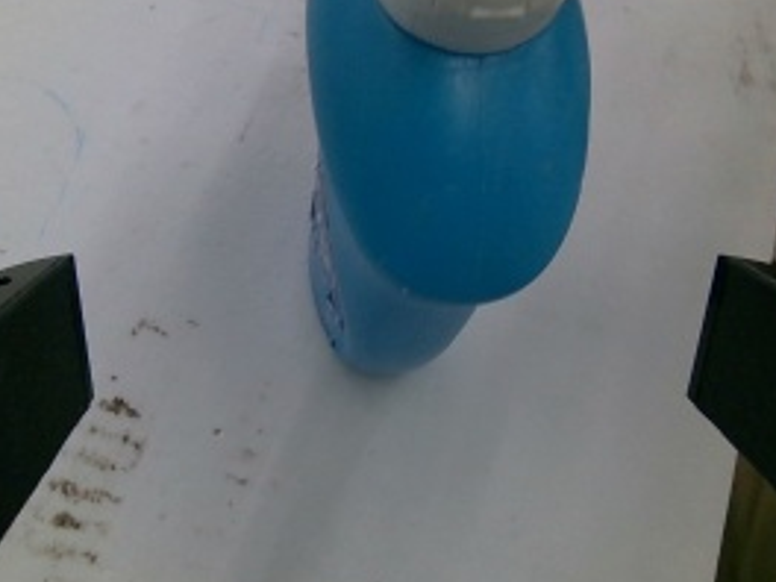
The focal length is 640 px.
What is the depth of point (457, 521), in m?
0.240
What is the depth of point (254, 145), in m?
0.280
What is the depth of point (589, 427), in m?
0.251
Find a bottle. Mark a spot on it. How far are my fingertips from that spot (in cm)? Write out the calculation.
Where the fingertips would meet: at (390, 300), depth ≈ 11.2 cm
Bottle: at (448, 36), depth ≈ 9.4 cm
Forward = object depth − fingertip depth = 9.4 − 11.2 = -1.8 cm
Right of the fingertips ≈ 0.7 cm
Down from the fingertips ≈ -4.0 cm
Total distance = √(forward² + right² + down²) = √((-1.8)² + 0.7² + (-4.0)²) = 4.4 cm
